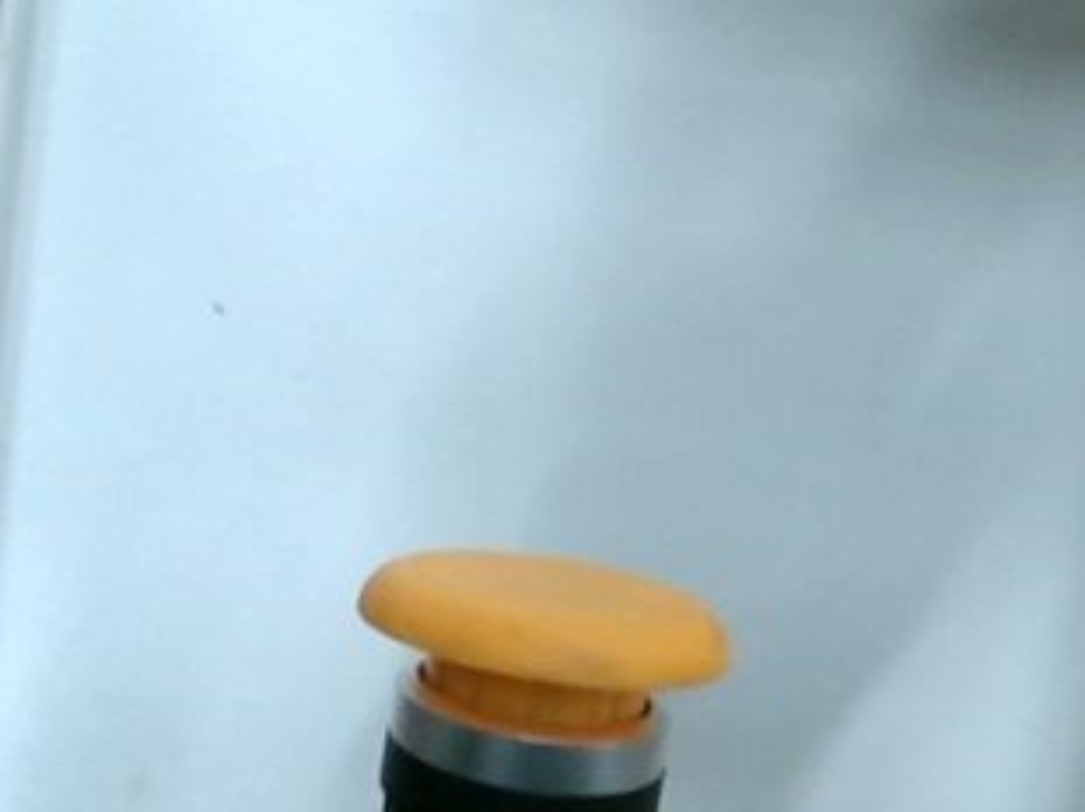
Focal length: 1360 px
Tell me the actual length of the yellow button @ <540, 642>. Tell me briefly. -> I'd put the yellow button @ <540, 642> at 3.8 centimeters.
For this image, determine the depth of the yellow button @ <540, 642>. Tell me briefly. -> 14.0 centimeters.
